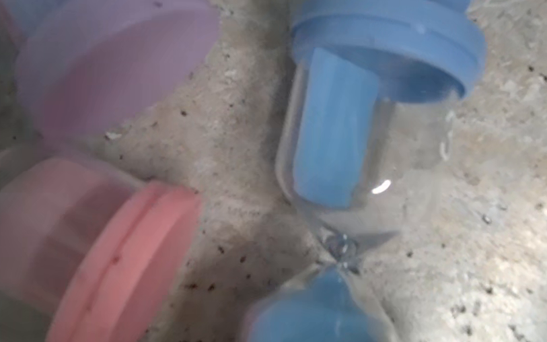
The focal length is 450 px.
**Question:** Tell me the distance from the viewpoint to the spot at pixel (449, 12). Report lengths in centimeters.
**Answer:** Looks like 8.3 centimeters.

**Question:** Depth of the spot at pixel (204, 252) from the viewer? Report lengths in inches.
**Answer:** The spot at pixel (204, 252) sits about 4.9 inches away.

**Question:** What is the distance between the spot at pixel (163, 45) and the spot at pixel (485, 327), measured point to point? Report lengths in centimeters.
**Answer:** Roughly 10.6 centimeters.

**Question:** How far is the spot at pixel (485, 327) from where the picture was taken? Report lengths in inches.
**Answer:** I'd estimate 4.8 inches.

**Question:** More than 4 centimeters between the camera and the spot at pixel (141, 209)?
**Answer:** yes

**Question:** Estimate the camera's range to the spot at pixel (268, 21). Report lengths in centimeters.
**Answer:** I'd say 12.7 centimeters.

